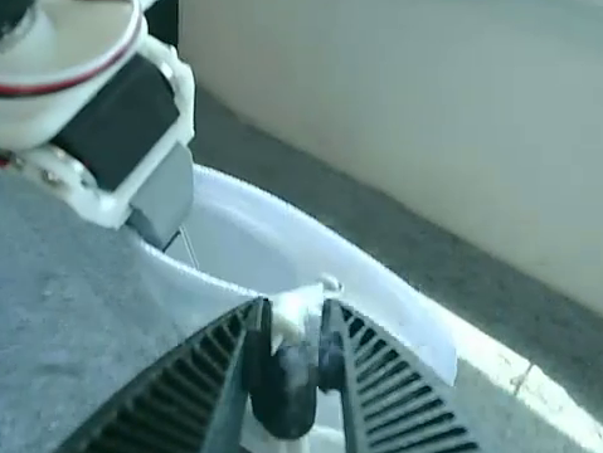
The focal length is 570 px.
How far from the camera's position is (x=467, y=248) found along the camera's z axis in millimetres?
542

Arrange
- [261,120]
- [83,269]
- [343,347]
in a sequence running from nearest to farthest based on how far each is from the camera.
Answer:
[343,347] < [83,269] < [261,120]

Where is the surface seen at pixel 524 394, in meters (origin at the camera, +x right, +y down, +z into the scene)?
(0.156, 0.117, 0.400)

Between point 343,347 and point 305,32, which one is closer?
point 343,347

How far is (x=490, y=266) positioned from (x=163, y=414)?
47.2 cm

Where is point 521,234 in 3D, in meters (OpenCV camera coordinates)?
(0.200, 0.007, 0.514)

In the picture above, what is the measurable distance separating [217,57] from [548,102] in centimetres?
43.9

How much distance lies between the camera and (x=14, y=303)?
1.364 ft

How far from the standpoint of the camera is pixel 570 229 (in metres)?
0.480

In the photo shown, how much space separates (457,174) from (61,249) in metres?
0.360

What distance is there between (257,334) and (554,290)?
450 millimetres

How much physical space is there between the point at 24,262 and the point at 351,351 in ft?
1.341

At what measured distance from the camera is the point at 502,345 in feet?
1.437

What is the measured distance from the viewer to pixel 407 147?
0.572 meters

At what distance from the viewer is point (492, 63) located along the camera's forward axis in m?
0.476

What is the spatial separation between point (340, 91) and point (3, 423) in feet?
1.422

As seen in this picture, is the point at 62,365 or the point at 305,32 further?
the point at 305,32

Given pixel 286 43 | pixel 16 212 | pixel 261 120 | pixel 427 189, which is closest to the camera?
pixel 16 212

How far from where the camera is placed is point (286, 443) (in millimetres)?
139

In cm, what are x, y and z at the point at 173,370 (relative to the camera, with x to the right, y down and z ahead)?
(-2.3, 2.5, 10.2)

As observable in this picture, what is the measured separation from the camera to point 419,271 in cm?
50.2

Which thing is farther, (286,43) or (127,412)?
(286,43)

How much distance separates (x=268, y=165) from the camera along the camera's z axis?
24.91 inches
